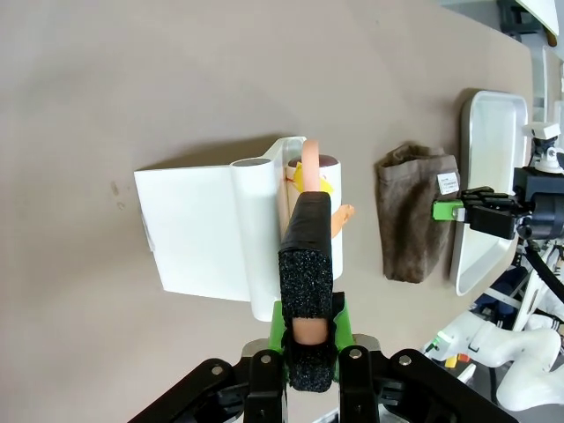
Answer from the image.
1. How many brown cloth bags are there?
Just one
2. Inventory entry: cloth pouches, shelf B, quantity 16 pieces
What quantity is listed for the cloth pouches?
The listed quantity is 16 pieces.
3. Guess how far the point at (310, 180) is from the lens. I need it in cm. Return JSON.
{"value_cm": 17.5}
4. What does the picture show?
A black and green gripper is over a white roll with a loose sheet, while another robot gripper is beside a brown cloth bag and a white tray.
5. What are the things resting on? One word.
Table
